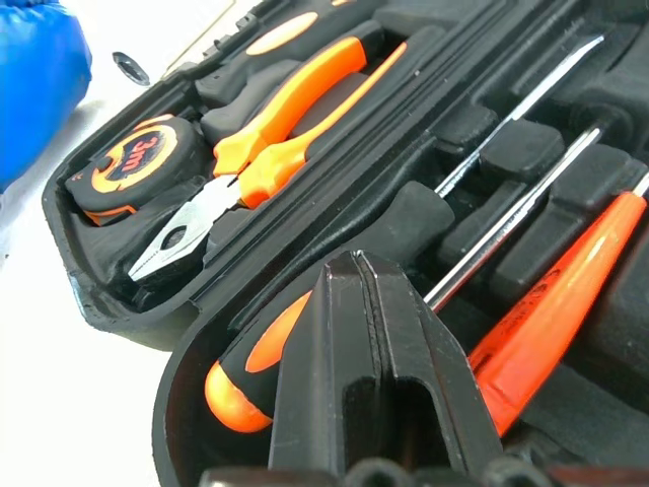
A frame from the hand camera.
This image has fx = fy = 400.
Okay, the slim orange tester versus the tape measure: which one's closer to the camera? The slim orange tester.
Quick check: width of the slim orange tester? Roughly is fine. 1 centimetre.
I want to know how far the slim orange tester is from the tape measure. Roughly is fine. 16 centimetres.
